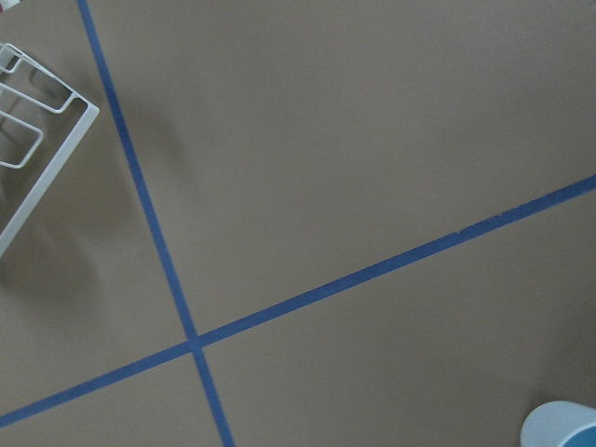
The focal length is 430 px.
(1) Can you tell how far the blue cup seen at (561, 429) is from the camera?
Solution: Roughly 10.3 inches.
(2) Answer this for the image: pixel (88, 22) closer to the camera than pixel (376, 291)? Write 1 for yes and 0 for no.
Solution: 0
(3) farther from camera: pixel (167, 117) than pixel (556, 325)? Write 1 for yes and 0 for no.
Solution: 1
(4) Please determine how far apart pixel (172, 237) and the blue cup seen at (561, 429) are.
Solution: Roughly 12.5 inches.
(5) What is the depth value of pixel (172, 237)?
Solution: Roughly 15.0 inches.
